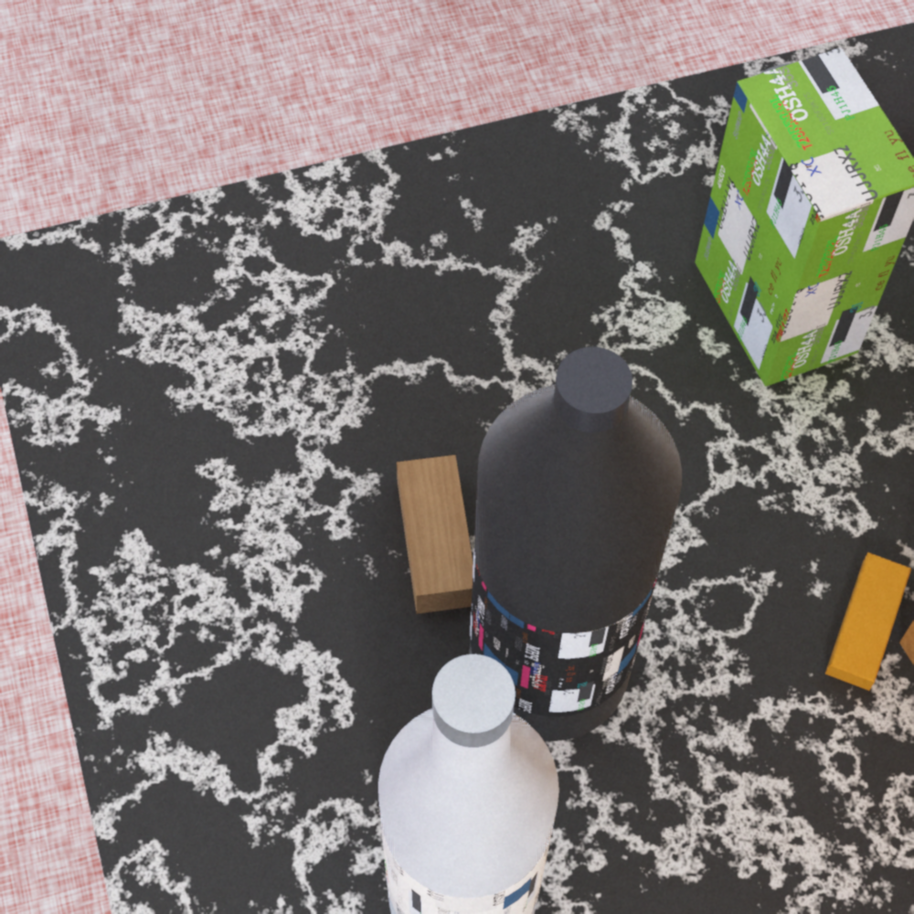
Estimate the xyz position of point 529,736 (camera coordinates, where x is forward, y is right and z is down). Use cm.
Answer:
(73.1, 3.0, 11.6)

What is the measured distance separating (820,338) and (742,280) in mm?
56

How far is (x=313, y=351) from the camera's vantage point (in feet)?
3.457

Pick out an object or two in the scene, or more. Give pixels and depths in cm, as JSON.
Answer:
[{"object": "bottle", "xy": [571, 541], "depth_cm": 73.0}]

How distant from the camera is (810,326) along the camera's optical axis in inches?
39.29

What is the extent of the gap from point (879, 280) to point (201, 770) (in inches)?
18.06

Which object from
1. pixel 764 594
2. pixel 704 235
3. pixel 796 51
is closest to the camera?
pixel 764 594

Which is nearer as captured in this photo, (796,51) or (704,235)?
(704,235)

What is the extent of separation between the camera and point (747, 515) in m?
1.007

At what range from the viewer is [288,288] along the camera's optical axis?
3.525 feet

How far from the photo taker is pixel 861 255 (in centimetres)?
94.6

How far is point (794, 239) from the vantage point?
0.932m

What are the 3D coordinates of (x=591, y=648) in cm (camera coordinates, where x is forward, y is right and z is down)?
(82.6, 6.3, 9.0)

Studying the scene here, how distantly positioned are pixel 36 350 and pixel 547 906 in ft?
1.459

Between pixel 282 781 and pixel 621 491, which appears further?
pixel 282 781

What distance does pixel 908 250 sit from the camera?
1.092 metres

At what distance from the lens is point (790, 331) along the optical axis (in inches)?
39.08

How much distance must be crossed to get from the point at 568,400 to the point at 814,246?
0.942ft
